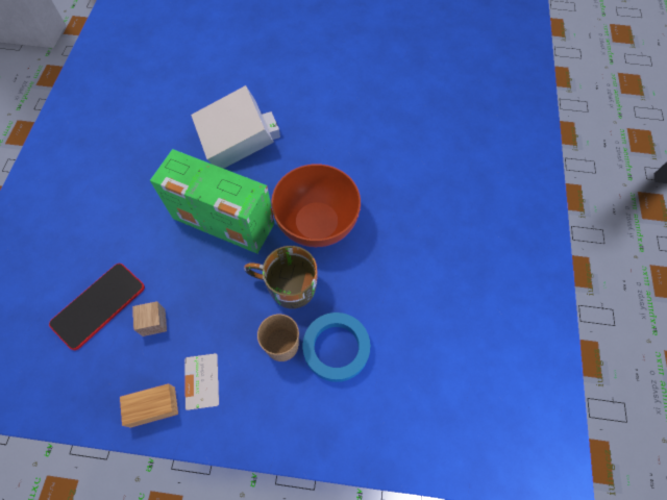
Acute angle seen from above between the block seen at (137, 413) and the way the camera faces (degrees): 73
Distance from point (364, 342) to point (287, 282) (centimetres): 17.7
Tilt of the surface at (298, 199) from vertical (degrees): 45
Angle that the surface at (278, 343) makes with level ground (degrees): 0
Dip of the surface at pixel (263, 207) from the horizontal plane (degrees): 90
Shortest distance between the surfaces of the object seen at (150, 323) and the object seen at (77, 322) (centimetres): 3.0
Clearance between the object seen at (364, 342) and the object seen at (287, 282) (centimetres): 3.7
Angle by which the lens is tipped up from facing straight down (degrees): 25
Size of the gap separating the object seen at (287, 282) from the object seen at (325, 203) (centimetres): 1.5
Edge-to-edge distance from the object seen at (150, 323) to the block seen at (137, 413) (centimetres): 9.8
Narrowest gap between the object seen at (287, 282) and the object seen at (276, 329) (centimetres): 2.9
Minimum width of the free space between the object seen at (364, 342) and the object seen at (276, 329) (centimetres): 0.7
